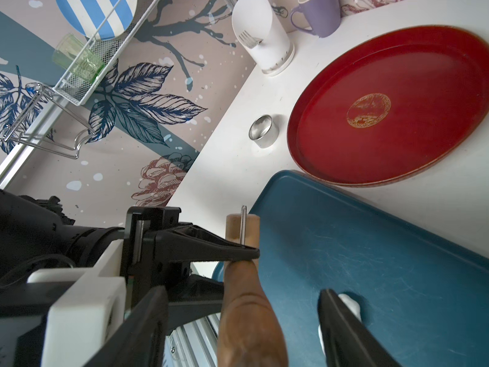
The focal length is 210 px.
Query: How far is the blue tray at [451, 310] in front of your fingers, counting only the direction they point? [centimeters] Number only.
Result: 7.1
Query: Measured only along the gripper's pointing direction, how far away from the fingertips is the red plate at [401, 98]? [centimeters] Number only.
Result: 30.1
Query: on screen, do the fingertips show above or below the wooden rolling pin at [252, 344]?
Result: above
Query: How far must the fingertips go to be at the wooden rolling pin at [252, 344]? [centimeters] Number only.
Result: 2.7
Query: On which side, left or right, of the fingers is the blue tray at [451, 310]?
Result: right
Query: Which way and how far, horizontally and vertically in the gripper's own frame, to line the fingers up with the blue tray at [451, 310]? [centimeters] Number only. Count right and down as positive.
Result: (20.0, 11.4)
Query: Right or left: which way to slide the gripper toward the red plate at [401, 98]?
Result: right
